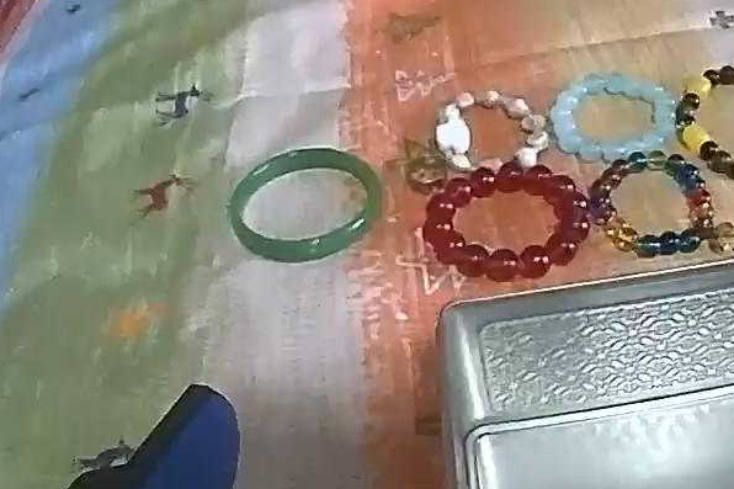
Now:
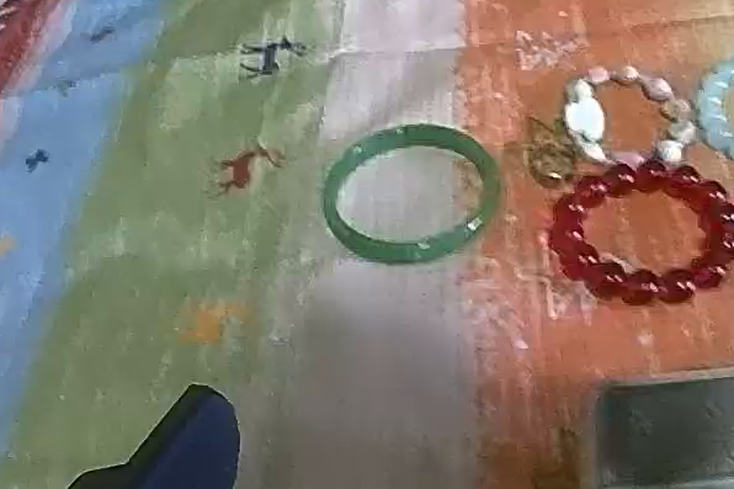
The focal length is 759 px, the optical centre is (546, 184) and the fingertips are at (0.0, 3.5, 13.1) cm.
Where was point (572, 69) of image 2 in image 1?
[442, 98]
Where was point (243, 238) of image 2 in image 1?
[162, 252]
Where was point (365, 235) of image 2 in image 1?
[266, 237]
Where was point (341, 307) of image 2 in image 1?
[247, 298]
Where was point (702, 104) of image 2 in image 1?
[555, 116]
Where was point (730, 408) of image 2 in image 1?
[575, 338]
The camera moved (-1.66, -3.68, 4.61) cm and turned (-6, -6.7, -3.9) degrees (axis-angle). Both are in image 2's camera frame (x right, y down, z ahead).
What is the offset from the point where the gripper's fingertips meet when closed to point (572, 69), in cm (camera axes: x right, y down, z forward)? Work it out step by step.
Match in image 1: (442, 98)
Lens distortion: small
Corrected for the turn = (442, 98) rotated by (6, 6.7, 3.9) degrees = (539, 13)
Shift in y = 13 − 69 = -56 px
Pixels from centre = 13 − 184 = -171 px
Depth = (focal length × move down − pixels from centre × move ahead) / shift = (759 × (-3.68) − (-171) × 4.61) / (-56) = (-2793.12 − (-788.31)) / (-56) = -2004.81 / (-56) = 35.8 cm
Right of the camera = (x − centre x) × depth / focal length = (572 − 546) × 35.8 / 759 = 1.2 cm
Down from the camera = (y − centre y) × depth / focal length = (69 − 184) × 35.8 / 759 = -5.4 cm
Offset = (right, down, depth) − fingertips = (1.2, -5.4, 35.8) − (0.0, 3.5, 13.1) = (1.2, -8.9, 22.7) cm
If I closed now, would that point be between the fingertips? no
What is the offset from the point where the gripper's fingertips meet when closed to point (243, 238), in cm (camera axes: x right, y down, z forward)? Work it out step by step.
Match in image 1: (162, 252)
Lens distortion: significant, but it mostly cancels in the depth
Corrected for the turn = (162, 252) rotated by (6, 6.7, 3.9) degrees = (268, 149)
Shift in y = 149 − 238 = -89 px
Pixels from centre = 149 − 184 = -35 px
Depth = (focal length × move down − pixels from centre × move ahead) / shift = (759 × (-3.68) − (-35) × 4.61) / (-89) = (-2793.12 − (-161.35)) / (-89) = -2631.77 / (-89) = 29.6 cm
Right of the camera ≈ -12.6 cm
Down from the camera ≈ 2.2 cm
Offset = (right, down, depth) − fingertips = (-12.6, 2.2, 29.6) − (0.0, 3.5, 13.1) = (-12.6, -1.3, 16.5) cm
If I closed now, would that point be between the fingertips? no
